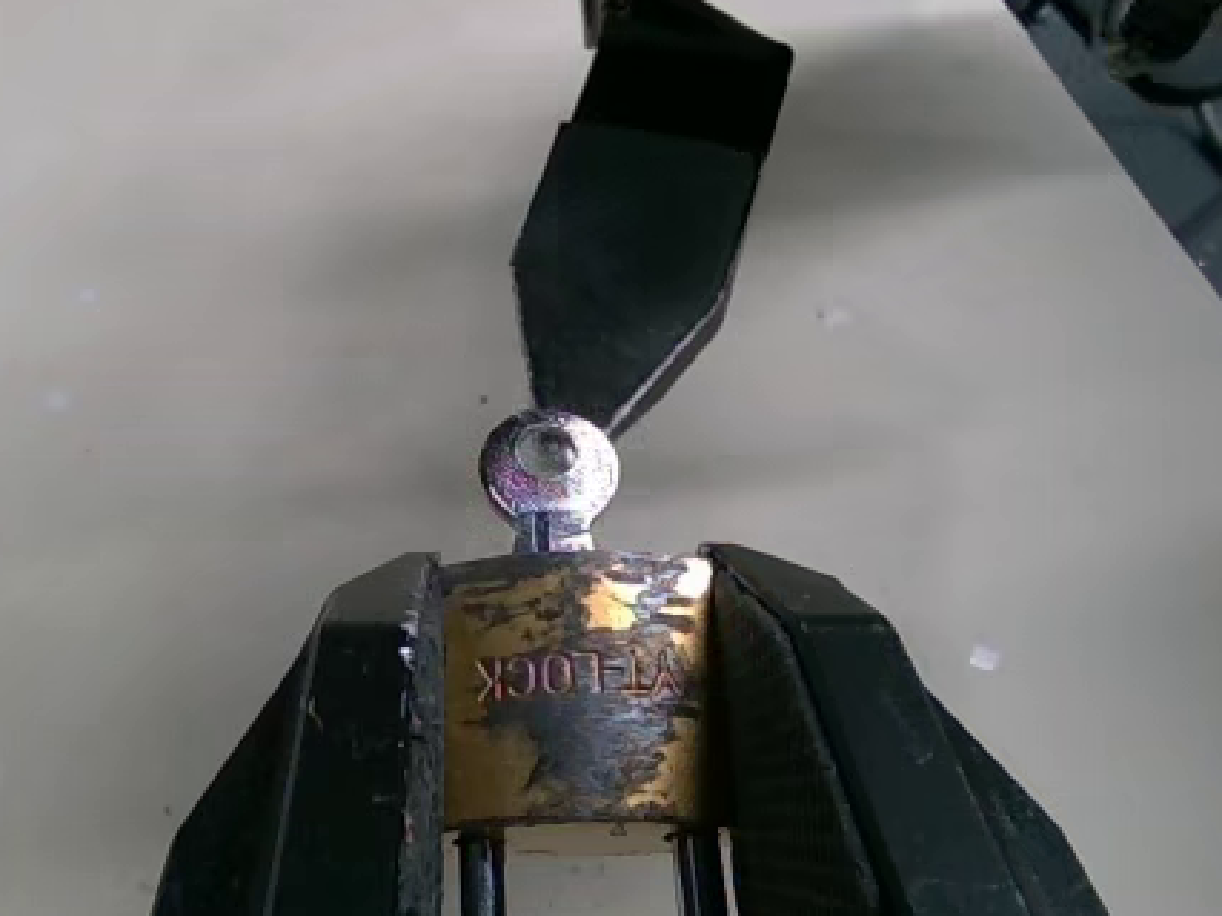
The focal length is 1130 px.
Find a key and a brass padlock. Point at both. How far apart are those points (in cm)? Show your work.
Key: at (550, 470), depth ≈ 10.4 cm
Brass padlock: at (579, 722), depth ≈ 8.6 cm
Offset across the image ≈ 2.0 cm
Depth offset = 10.4 - 8.6 = 1.8 cm
Straight-line distance = sqrt(offset across the image^2 + depth offset^2) = sqrt(2.0^2 + 1.8^2) = 2.7 cm
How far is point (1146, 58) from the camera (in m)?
0.159
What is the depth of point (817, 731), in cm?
6.8
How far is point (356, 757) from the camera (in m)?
0.067
